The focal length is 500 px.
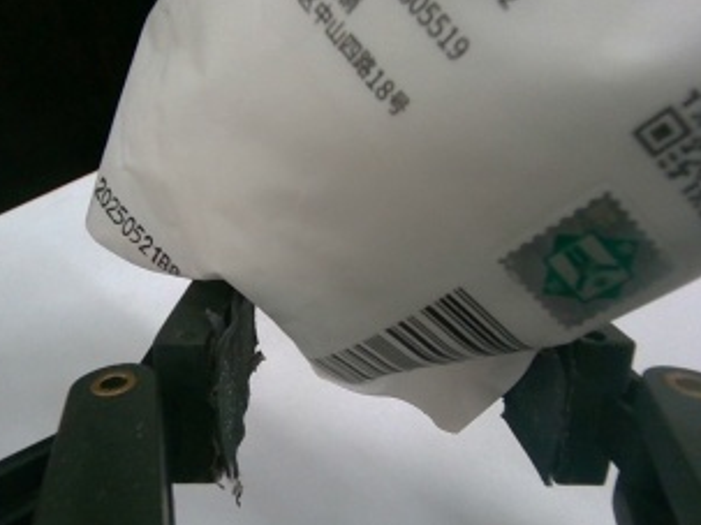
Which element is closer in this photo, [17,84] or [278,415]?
[278,415]

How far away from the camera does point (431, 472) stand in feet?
0.488

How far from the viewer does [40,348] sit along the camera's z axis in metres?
0.210

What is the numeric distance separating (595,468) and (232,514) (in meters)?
0.107

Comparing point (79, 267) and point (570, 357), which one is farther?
point (79, 267)

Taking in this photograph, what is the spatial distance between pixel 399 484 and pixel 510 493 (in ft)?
0.101

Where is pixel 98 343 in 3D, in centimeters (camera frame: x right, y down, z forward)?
(-10.7, 3.4, 20.8)

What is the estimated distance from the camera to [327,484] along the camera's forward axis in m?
0.149

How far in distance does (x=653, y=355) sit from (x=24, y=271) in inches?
11.37

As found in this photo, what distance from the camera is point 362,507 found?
0.468 feet

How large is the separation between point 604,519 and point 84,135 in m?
1.140

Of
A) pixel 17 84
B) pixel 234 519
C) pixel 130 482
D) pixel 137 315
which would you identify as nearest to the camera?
pixel 130 482

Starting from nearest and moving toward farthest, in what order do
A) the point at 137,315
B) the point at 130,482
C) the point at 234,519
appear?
the point at 130,482
the point at 234,519
the point at 137,315

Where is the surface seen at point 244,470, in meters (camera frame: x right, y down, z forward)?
(-0.033, 0.065, 0.155)

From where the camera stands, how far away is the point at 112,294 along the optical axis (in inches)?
9.15

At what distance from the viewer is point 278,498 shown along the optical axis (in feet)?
0.483

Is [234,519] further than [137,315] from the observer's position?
No

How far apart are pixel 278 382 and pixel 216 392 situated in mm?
111

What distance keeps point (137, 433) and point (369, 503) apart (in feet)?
0.339

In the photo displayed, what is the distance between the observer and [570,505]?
0.452 ft

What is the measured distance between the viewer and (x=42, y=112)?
0.952 meters

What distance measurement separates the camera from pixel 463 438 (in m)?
0.157

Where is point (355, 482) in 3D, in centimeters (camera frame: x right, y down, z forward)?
(0.1, 6.5, 14.9)
